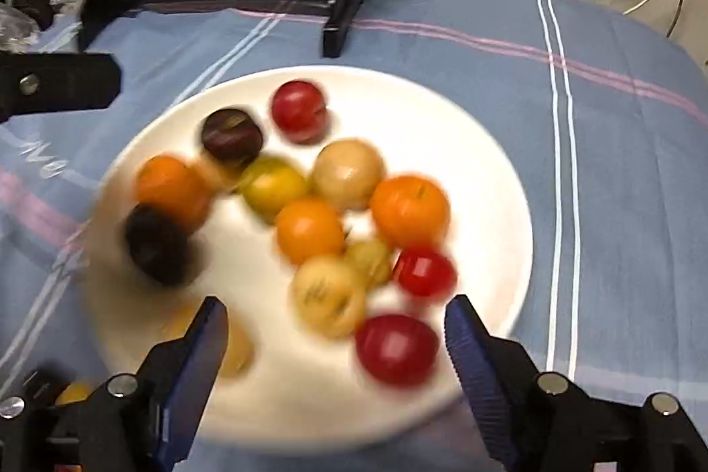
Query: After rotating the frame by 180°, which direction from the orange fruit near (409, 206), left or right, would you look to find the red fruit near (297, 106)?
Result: right
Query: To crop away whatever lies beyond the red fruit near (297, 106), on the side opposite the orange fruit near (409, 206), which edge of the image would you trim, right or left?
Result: left
